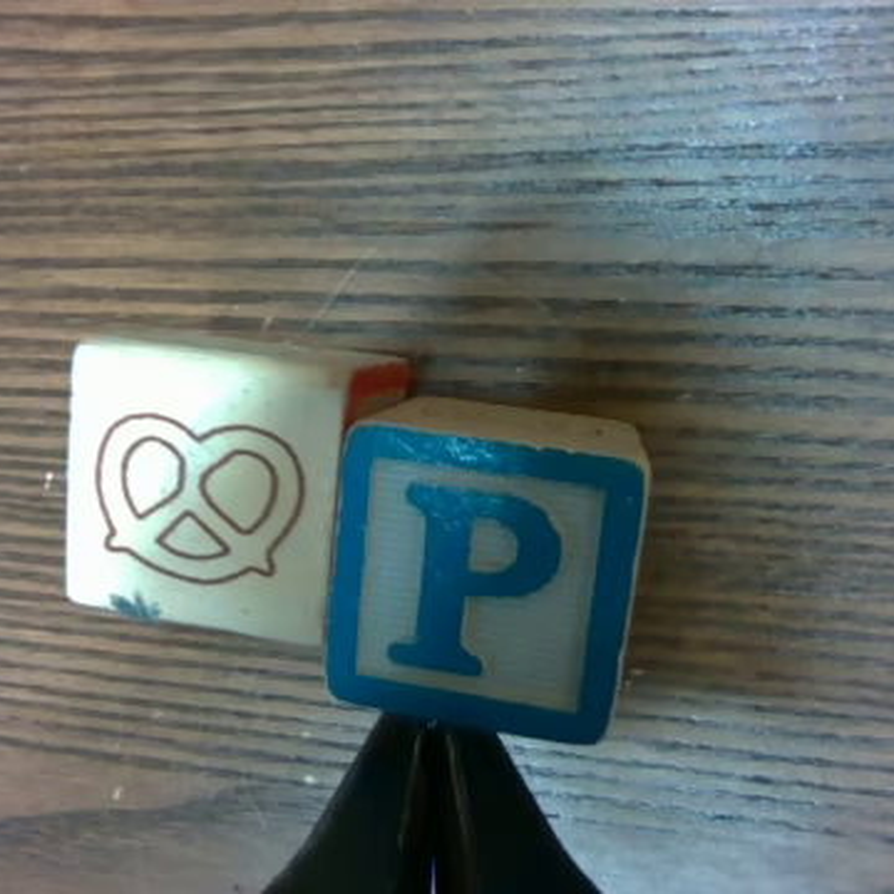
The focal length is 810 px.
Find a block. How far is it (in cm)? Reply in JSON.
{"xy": [490, 492], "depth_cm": 7.6}
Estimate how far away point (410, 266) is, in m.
0.11
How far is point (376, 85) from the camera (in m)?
0.10
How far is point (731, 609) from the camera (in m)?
0.10
